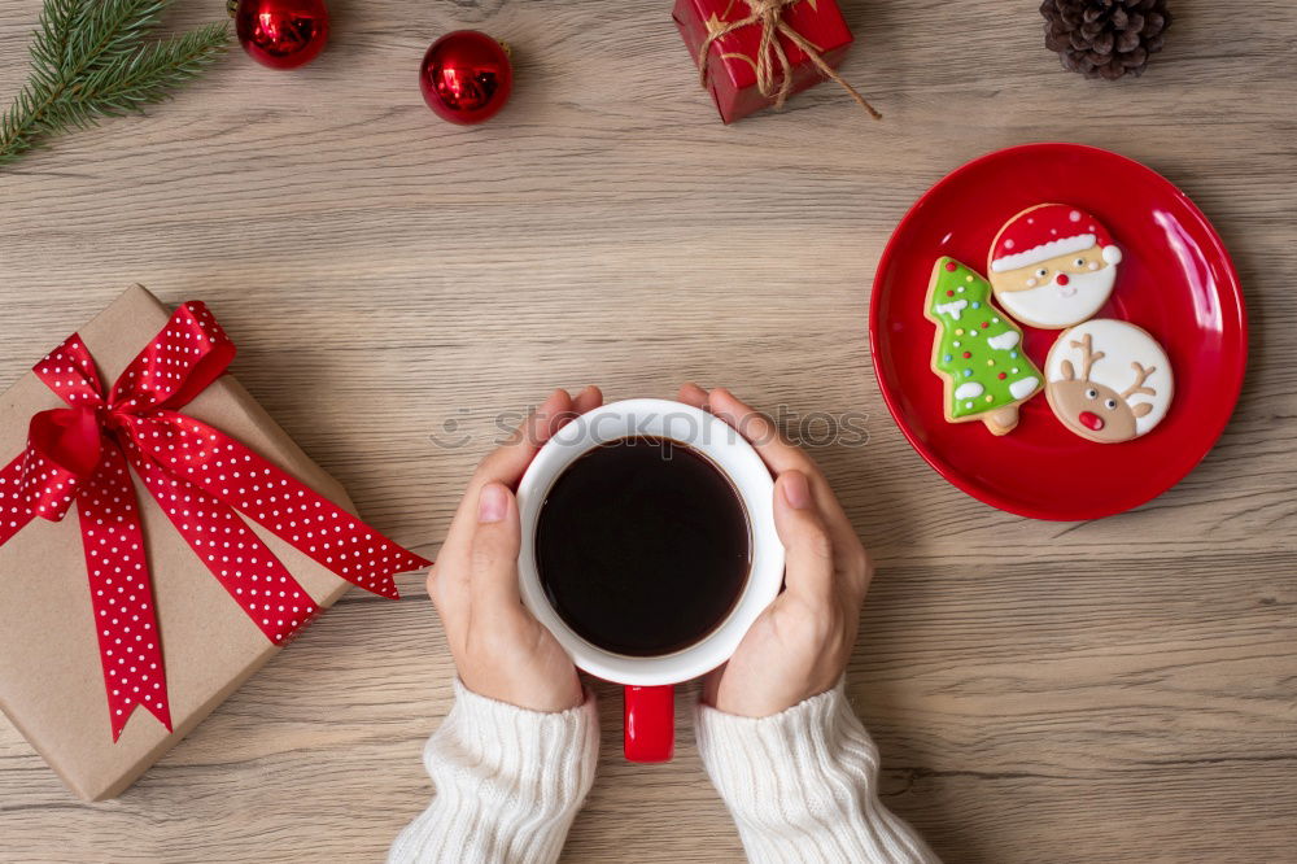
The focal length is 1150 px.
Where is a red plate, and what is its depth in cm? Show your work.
Position in the image: (1144, 295)
Edges: (970, 162), (1157, 494)
Span in the image = sqrt((1157 - 970)^2 + (494 - 162)^2) = 381 px
Actual span ≈ 15.9 cm
Distance from the camera = focal length * actual span / span in the image = 1150 * 15.9 / 381 = 48.0 cm
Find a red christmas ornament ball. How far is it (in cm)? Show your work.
Position in the image: (466, 77)
Edges: (431, 108), (501, 44)
Span in the image = sqrt((501 - 431)^2 + (108 - 44)^2) = 95 px
Actual span ≈ 3.8 cm
Distance from the camera = focal length * actual span / span in the image = 1150 * 3.8 / 95 = 46.0 cm
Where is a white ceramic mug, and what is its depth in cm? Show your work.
Position in the image: (728, 631)
Edges: (655, 400), (658, 760)
Span in the image = sqrt((658 - 655)^2 + (760 - 400)^2) = 360 px
Actual span ≈ 13.4 cm
Distance from the camera = focal length * actual span / span in the image = 1150 * 13.4 / 360 = 42.8 cm
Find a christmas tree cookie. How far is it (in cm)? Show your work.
Position in the image: (977, 350)
Edges: (943, 257), (1007, 432)
Span in the image = sqrt((1007 - 943)^2 + (432 - 257)^2) = 186 px
Actual span ≈ 7.7 cm
Distance from the camera = focal length * actual span / span in the image = 1150 * 7.7 / 186 = 47.6 cm
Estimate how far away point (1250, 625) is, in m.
0.490
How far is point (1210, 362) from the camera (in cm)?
47.9
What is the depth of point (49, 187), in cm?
48.1
